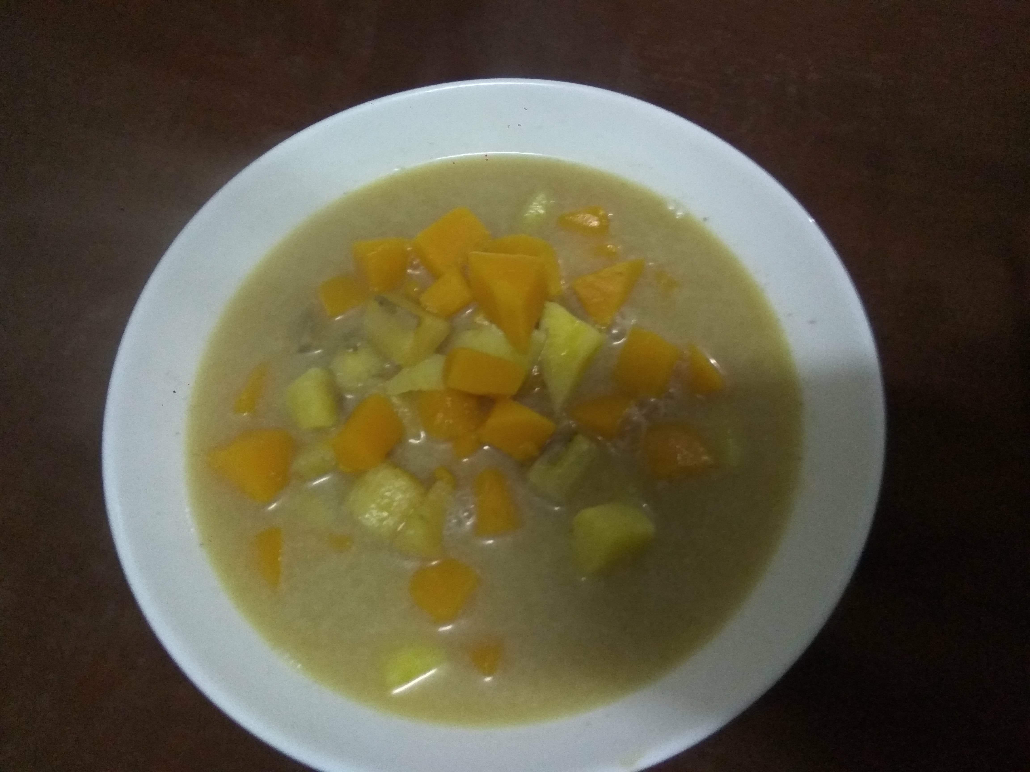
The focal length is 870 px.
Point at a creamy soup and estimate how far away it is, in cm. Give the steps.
Pixel: (492, 439)
Edges: (196, 505), (793, 378)
Size in pixels = sqrt((793 - 196)**2 + (505 - 378)**2) = 610 px
True size ~ 16.1 cm
Distance = focal length * true size / size in pixels = 870 * 16.1 / 610 = 23.0 cm
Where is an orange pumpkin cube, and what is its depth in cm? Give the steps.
Pixel: (509, 292)
Edges: (489, 252), (528, 349)
Size in pixels = sqrt((528 - 489)**2 + (349 - 252)**2) = 105 px
True size ~ 2.8 cm
Distance = focal length * true size / size in pixels = 870 * 2.8 / 105 = 23.2 cm
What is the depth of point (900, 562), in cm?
22.9
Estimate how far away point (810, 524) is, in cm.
21.6
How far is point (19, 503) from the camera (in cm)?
24.6
